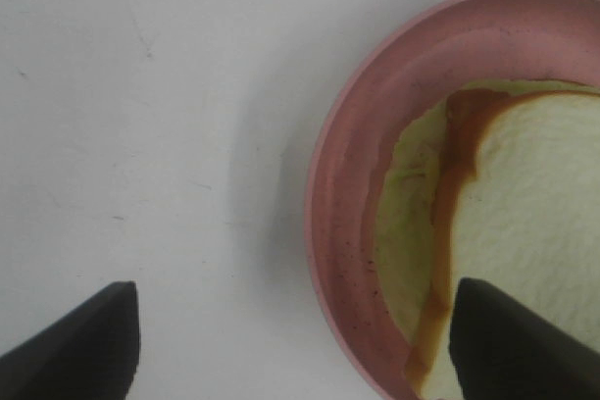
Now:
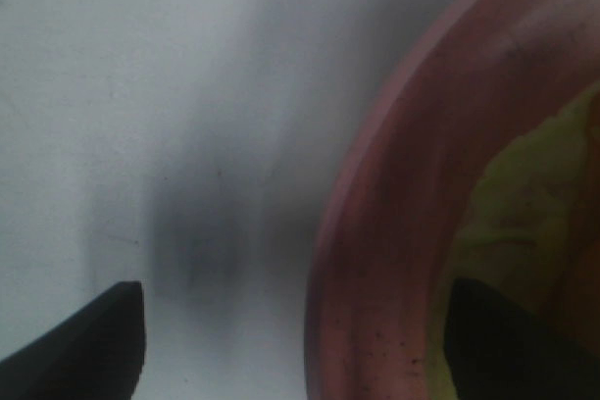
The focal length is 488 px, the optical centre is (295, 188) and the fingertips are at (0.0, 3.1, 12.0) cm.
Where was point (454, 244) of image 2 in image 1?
[385, 180]
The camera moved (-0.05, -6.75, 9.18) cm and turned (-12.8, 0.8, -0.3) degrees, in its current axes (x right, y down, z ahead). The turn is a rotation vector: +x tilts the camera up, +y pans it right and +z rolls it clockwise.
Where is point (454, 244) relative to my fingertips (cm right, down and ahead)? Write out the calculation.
Match in image 1: (385, 180)
Lens distortion: small
Corrected for the turn = (385, 180) rotated by (12.8, -0.8, 0.3) degrees = (381, 69)
Disparity in y = 69 - 244 = -175 px
Pixels from centre = 69 - 188 = -119 px
Depth = (focal length × move down - pixels from centre × move ahead) / disparity = (488 × (-6.75) - (-119) × 9.18) / (-175) = (-3294 - (-1092.42)) / (-175) = -2201.58 / (-175) = 12.6 cm
Right of the camera = (x - centre x) × depth / focal length = (454 - 295) × 12.6 / 488 = 4.1 cm
Down from the camera = (y - centre y) × depth / focal length = (244 - 188) × 12.6 / 488 = 1.4 cm
Offset = (right, down, depth) - fingertips = (4.1, 1.4, 12.6) - (0.0, 3.1, 12.0) = (4.1, -1.7, 0.6) cm
Would closing now pinch that exact spot? maybe
